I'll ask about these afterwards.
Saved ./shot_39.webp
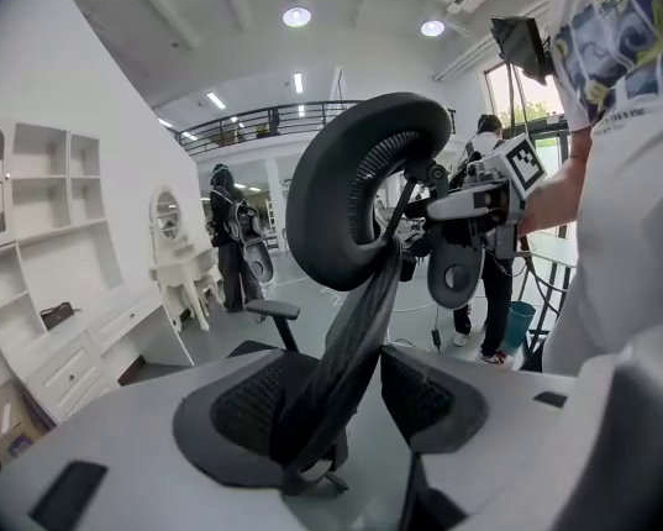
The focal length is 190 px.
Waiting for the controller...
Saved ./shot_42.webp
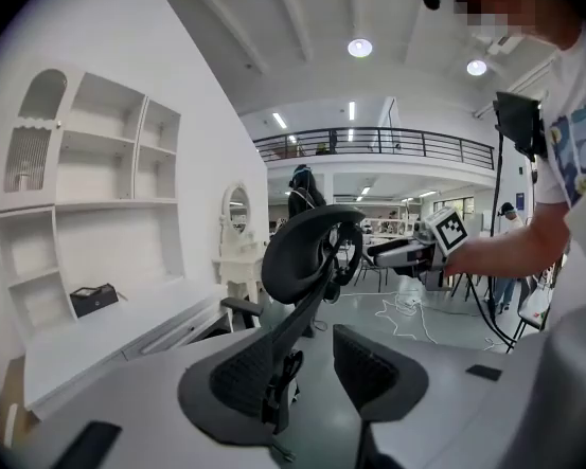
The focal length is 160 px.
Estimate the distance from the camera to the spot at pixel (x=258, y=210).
2.4 metres

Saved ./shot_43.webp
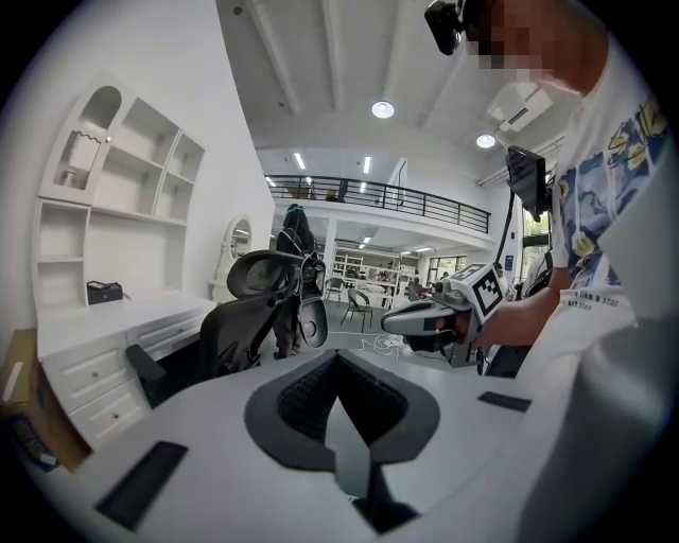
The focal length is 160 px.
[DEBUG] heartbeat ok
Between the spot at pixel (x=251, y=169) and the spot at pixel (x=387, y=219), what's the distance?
3.6 metres

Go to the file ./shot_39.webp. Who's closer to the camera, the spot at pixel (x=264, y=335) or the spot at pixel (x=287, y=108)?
the spot at pixel (x=264, y=335)

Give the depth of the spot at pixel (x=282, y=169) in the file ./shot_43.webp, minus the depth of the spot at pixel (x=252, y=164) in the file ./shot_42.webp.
4.0 metres

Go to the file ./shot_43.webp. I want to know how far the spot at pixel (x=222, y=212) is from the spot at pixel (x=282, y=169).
6.3 metres

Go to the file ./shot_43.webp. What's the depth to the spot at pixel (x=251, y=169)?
1.8 metres

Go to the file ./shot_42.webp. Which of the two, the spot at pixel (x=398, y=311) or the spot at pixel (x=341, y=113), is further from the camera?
the spot at pixel (x=341, y=113)

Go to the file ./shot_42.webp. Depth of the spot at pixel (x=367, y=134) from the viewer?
3.8 metres

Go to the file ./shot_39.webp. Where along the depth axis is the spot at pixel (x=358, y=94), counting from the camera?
4.0 metres

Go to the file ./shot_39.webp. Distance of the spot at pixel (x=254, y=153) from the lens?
3.8 metres

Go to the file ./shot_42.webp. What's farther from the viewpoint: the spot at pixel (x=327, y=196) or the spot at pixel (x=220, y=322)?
the spot at pixel (x=327, y=196)

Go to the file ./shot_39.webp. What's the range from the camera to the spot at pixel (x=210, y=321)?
1.8 metres

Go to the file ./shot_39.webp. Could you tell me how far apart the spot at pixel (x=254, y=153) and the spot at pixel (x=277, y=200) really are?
1.3 metres

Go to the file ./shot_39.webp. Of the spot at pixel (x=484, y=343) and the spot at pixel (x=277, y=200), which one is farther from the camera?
the spot at pixel (x=277, y=200)

